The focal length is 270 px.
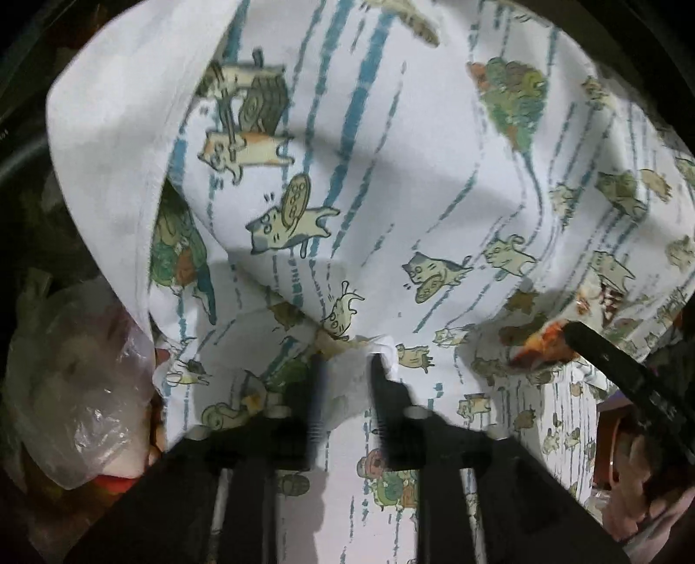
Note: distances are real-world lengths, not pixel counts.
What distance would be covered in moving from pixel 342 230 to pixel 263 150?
0.198 ft

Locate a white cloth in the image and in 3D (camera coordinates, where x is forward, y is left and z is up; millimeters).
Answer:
[391, 182], at (112, -20, 49)

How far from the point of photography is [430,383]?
8.53 inches

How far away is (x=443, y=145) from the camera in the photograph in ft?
0.330

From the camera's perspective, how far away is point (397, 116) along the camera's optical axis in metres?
0.090

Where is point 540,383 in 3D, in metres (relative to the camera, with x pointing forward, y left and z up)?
(0.249, -0.235, -0.111)

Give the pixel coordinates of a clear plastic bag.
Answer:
[74, 391]

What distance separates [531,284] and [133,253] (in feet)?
0.879

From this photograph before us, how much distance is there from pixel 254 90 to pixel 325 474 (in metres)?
0.238

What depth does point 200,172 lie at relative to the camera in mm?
89

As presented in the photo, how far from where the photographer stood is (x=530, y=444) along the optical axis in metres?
0.216

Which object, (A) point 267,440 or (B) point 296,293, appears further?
(B) point 296,293

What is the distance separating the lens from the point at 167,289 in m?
0.124

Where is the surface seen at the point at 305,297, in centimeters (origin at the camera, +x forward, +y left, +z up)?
(14.6, 2.3, -0.3)

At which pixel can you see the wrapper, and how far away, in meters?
[547, 343], 0.149 meters

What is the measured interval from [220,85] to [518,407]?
0.358m

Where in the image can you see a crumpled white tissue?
(348, 382)

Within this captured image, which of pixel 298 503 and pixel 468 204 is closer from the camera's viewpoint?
pixel 468 204

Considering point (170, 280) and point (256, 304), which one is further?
point (256, 304)

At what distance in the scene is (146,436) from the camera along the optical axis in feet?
0.629

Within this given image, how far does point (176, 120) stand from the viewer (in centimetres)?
6.9
